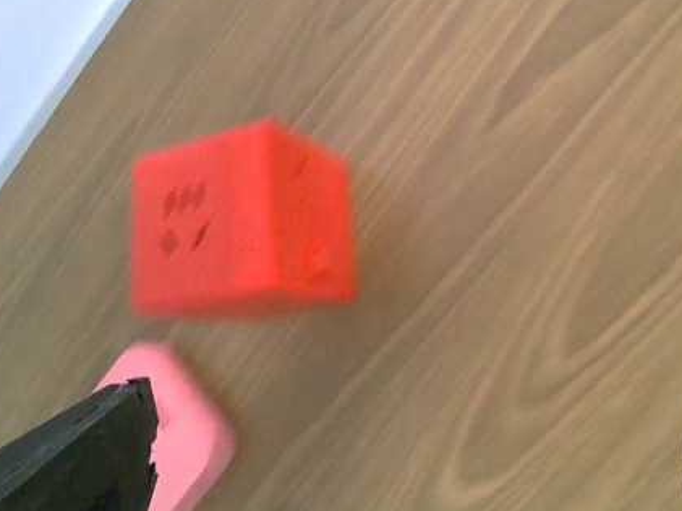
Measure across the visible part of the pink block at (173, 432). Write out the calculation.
Real size ≈ 6.8 cm
Edges: (144, 342), (196, 503)
Apparent size = √((196 - 144)² + (503 - 342)²) = 169 px
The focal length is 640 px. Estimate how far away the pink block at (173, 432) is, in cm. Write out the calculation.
Distance = focal length × real size / apparent size = 640 × 6.8 / 169 = 25.8 cm
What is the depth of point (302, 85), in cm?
28.5
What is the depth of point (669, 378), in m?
0.202
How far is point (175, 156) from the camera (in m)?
0.223
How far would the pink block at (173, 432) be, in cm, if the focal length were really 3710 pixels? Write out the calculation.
Distance = focal length × real size / apparent size = 3710 × 6.8 / 169 = 149.3 cm
